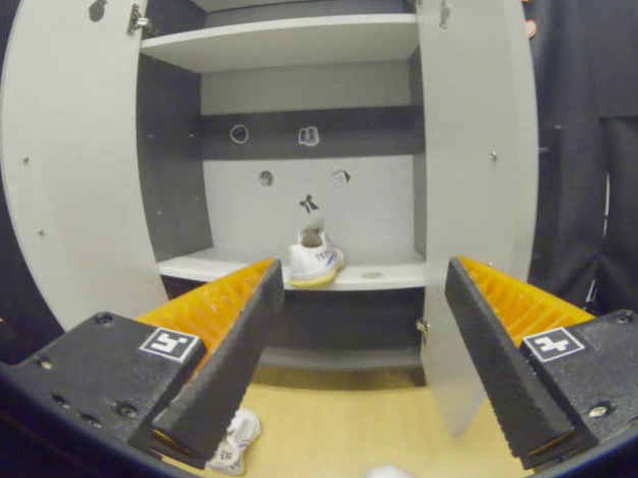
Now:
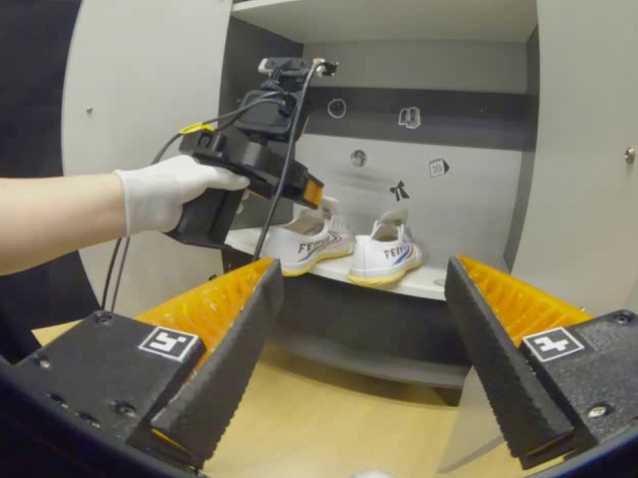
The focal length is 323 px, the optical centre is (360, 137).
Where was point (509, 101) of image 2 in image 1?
[396, 113]
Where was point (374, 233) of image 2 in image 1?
[301, 242]
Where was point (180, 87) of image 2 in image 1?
[100, 128]
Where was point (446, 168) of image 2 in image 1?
[348, 178]
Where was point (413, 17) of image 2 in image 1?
[308, 46]
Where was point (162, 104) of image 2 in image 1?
[89, 146]
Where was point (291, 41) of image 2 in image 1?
[190, 71]
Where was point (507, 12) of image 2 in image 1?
[393, 37]
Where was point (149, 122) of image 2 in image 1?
[77, 165]
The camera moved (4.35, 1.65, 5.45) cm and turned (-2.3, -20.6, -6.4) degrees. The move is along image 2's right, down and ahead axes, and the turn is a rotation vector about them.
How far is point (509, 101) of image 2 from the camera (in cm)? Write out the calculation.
Match in image 1: (396, 113)
Lens distortion: too large to triangulate
Estimated depth: about 60.8 cm
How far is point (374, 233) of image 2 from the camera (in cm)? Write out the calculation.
Match in image 1: (301, 242)
Lens distortion: too large to triangulate
Estimated depth: about 46.6 cm
